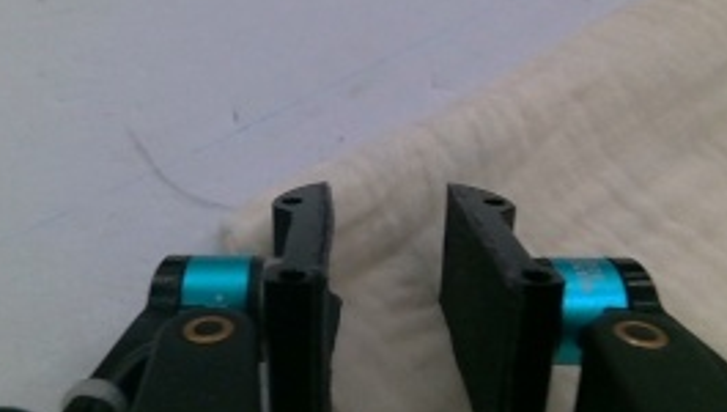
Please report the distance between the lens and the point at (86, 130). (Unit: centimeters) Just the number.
13.5
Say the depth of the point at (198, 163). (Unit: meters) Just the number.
0.131
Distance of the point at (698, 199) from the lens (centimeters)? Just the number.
11.2
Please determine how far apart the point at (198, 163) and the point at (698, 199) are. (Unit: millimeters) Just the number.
100
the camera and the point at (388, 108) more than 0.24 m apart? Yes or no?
no
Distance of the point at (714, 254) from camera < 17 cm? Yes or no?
yes
